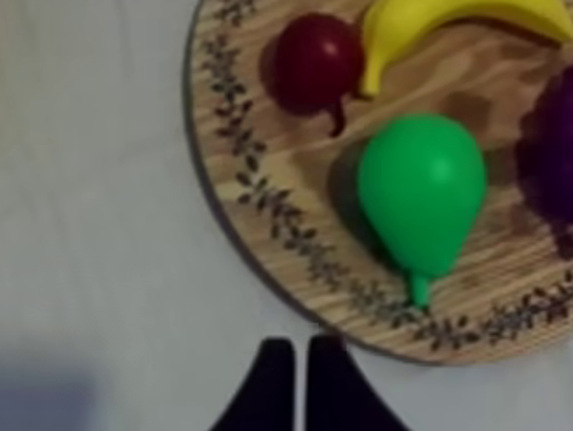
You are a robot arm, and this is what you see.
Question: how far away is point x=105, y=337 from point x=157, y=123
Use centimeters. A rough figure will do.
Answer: ~13 cm.

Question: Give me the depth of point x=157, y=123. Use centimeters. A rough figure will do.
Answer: ~39 cm.

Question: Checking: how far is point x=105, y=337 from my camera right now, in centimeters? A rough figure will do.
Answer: ~36 cm.

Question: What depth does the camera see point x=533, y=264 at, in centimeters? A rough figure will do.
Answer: ~41 cm.

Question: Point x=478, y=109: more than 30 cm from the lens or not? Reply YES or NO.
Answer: YES.

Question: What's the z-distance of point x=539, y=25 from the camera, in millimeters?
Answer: ~422 mm.

